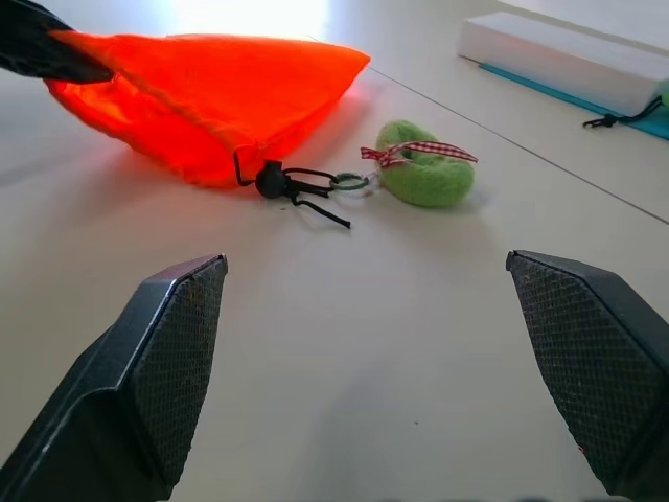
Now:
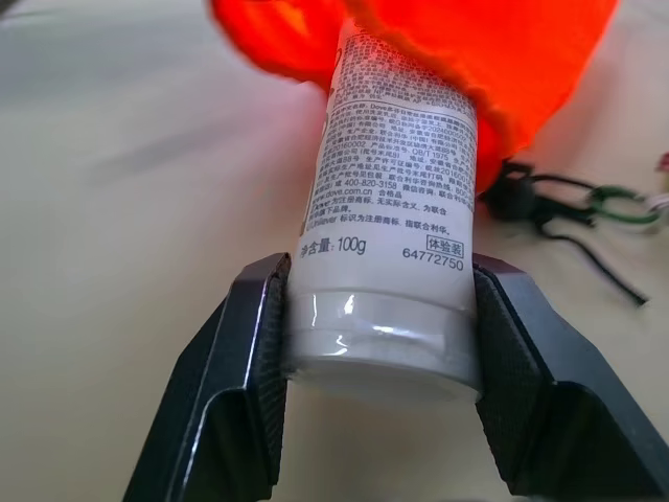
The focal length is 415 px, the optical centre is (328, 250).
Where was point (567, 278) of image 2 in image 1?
[311, 223]
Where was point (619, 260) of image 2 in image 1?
[343, 210]
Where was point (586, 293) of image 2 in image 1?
[322, 229]
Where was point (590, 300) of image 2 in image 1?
[323, 232]
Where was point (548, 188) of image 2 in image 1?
[304, 179]
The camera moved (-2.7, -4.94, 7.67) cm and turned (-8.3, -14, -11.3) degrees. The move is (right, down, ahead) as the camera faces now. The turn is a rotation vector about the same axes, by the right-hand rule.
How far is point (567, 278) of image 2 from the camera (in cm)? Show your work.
Same point in image 1: (311, 223)
Lens distortion: small
Without the rotation = (311, 223) rotated by (8.3, 14, 11.3) degrees = (426, 168)
Shift in x = 426 − 567 = -141 px
Pixels from centre = 426 − 328 = 98 px
Depth = (focal length × move right − pixels from centre × move ahead) / shift = (415 × (-2.7) − 98 × 7.67) / (-141) = (-1120.5 − 751.66) / (-141) = -1872.16 / (-141) = 13.3 cm
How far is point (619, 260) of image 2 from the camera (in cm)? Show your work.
Same point in image 1: (343, 210)
Lens distortion: small
Without the rotation = (343, 210) rotated by (8.3, 14, 11.3) degrees = (463, 160)
Shift in x = 463 − 619 = -156 px
Pixels from centre = 463 − 328 = 135 px
Depth = (focal length × move right − pixels from centre × move ahead) / shift = (415 × (-2.7) − 135 × 7.67) / (-156) = (-1120.5 − 1035.45) / (-156) = -2155.95 / (-156) = 13.8 cm
